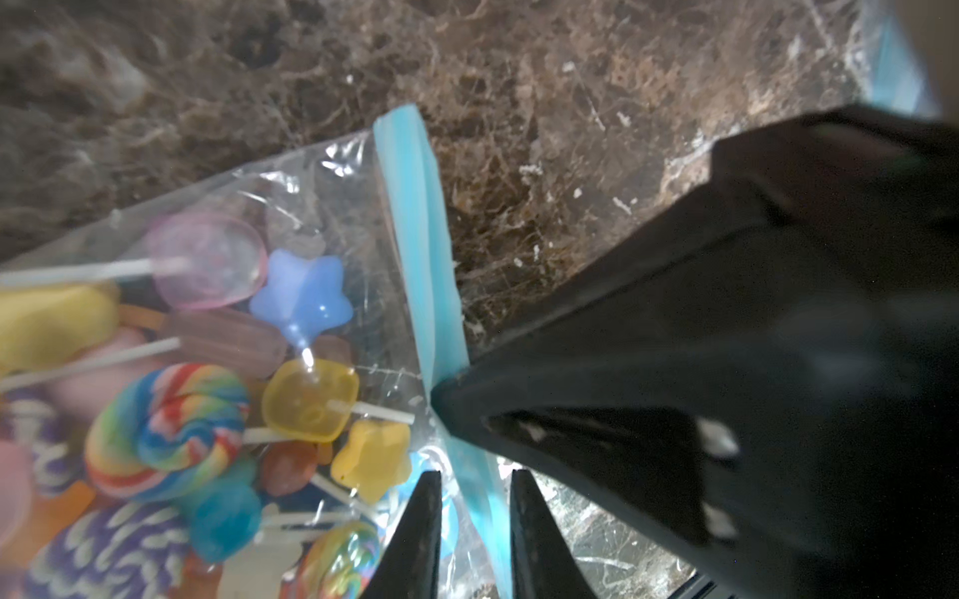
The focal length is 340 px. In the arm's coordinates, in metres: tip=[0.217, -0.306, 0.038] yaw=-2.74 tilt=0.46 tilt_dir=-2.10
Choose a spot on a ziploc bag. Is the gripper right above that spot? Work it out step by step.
Ziploc bag: at (221, 442)
Going straight down, the gripper lands at: (465, 470)
Gap right in the picture ≈ -0.058 m
Gap up in the picture ≈ 0.025 m
Picture right, in the arm's axes = (cos(yaw), sin(yaw)) = (cos(-2.74), sin(-2.74)) = (-0.920, -0.391)
Picture up, in the arm's axes = (-sin(yaw), cos(yaw)) = (0.391, -0.920)
Move = gap right × picture right + gap up × picture up = -0.058 × (-0.920, -0.391) + 0.025 × (0.391, -0.920) = (0.063, 0.000) m
New position = tip + move = (0.217, -0.306) + (0.063, 0.000) = (0.280, -0.306) m
Length of the move = √(0.063² + 0.000²) = 0.063 m
Lined up (within 0.02 m)? 0.063 ≥ 0.02, so no
